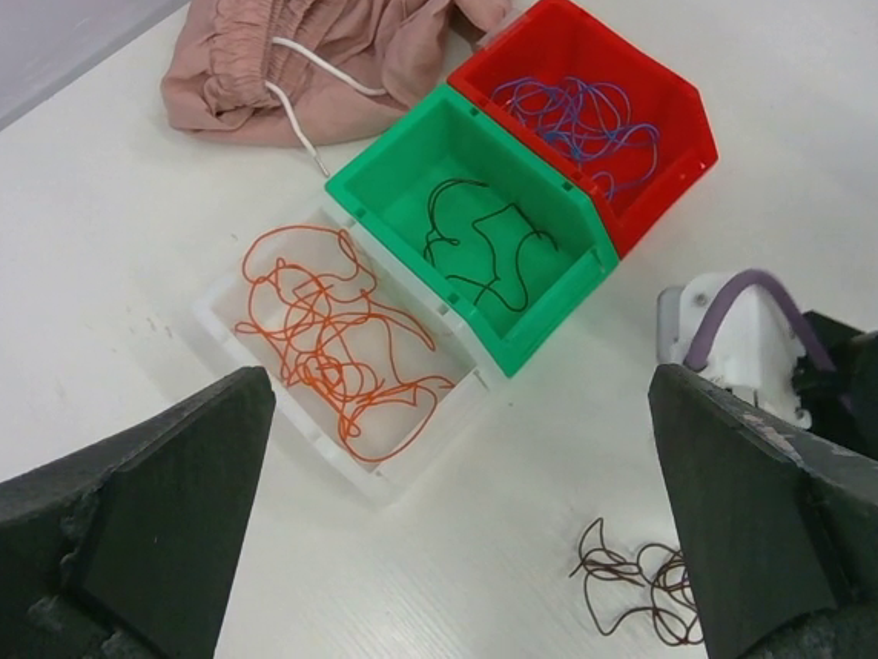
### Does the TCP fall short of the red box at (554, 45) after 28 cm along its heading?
yes

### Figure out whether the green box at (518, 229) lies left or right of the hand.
right

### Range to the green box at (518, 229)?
~52.8 cm

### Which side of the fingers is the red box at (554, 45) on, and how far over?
right by 7.5 cm

